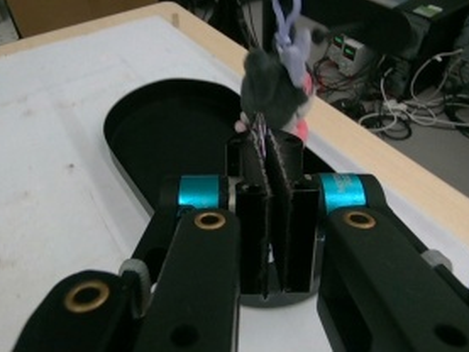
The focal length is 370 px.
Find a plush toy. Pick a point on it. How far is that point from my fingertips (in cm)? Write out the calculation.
Where the fingertips would meet: pixel (252, 169), depth ≈ 11.2 cm
Plush toy: pixel (276, 85), depth ≈ 26.7 cm
Forward = object depth - fingertip depth = 26.7 - 11.2 = 15.5 cm
Right of the fingertips ≈ 3.0 cm
Down from the fingertips ≈ -5.2 cm
Straight-line distance = sqrt(forward^2 + right^2 + down^2) = sqrt(15.5^2 + 3.0^2 + (-5.2)^2) = 16.6 cm
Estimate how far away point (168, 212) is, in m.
0.082
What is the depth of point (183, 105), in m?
0.456
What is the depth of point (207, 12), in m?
2.106
